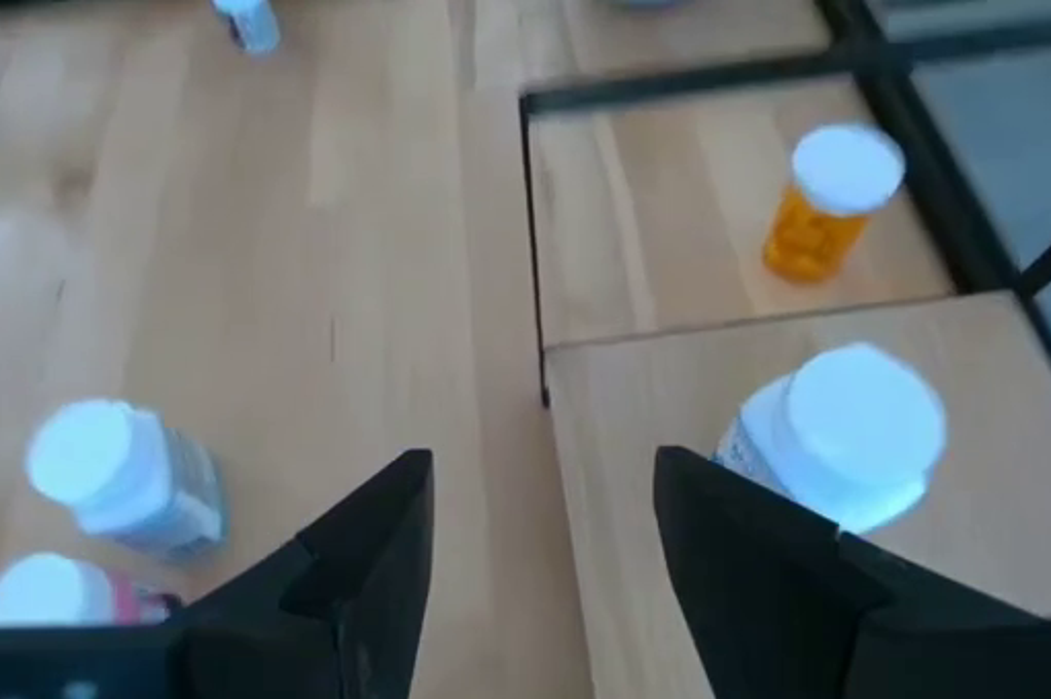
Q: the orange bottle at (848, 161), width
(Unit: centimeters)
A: 3.8
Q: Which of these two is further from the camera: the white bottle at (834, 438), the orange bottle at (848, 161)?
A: orange bottle
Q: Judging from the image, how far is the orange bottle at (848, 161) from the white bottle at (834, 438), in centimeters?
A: 17.5
